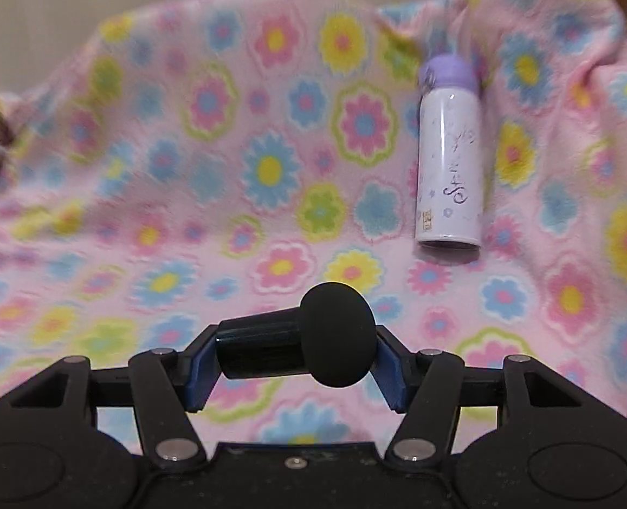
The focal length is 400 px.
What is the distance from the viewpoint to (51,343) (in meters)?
0.301

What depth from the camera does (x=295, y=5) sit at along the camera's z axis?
0.357 m

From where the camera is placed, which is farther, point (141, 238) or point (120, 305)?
point (141, 238)

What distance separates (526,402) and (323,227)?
341 mm

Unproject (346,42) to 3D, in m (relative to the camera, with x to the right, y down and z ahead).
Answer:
(0.034, -0.210, 0.363)

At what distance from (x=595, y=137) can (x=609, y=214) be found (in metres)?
0.074

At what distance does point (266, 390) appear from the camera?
26.0 centimetres

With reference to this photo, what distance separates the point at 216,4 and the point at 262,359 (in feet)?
1.308

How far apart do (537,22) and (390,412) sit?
35.6cm

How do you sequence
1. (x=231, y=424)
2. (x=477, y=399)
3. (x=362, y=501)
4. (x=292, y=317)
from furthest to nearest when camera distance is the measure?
1. (x=231, y=424)
2. (x=292, y=317)
3. (x=477, y=399)
4. (x=362, y=501)

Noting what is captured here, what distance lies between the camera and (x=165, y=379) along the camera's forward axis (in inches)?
3.19

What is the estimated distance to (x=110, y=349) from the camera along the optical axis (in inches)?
11.85

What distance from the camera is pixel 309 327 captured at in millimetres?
121

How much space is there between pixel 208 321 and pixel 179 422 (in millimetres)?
270

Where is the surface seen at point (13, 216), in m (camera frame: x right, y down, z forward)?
(-0.396, -0.046, 0.429)

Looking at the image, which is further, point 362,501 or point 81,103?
point 81,103

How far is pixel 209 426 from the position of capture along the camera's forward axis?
0.235 m

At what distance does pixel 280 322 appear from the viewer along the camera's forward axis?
124 mm

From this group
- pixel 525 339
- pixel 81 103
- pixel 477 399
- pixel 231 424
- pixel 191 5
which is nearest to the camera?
pixel 477 399

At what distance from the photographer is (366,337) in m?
0.120

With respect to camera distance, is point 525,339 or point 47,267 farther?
point 47,267

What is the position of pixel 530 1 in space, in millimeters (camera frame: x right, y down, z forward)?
(205, -231, 283)

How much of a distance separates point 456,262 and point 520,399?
0.976 feet
